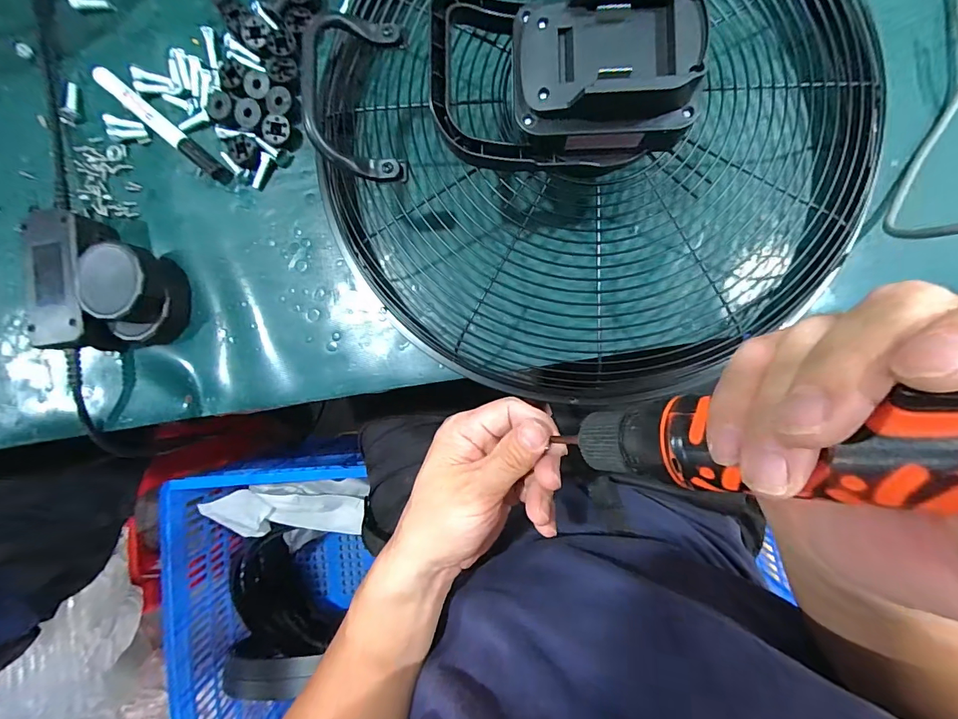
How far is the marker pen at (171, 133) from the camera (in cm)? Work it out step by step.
Edges: (93, 69), (230, 182)
Physical size across the view ≈ 16.7 cm
Apparent size = √((230 − 93)² + (182 − 69)²) = 178 px
Focal length ≈ 430 px
Depth = focal length × physical size / apparent size = 430 × 16.7 / 178 = 40.3 cm
